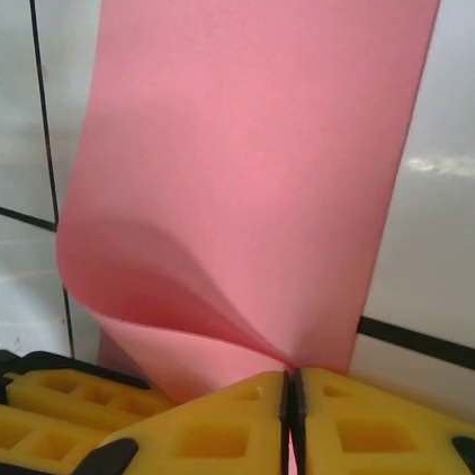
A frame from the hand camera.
Input: Which ways, and how much each, should the gripper shift so its fingertips land on the pink paper sheet located at (257, 77), in cm?
Output: 0.8 to the left, 5.9 up and 2.8 forward
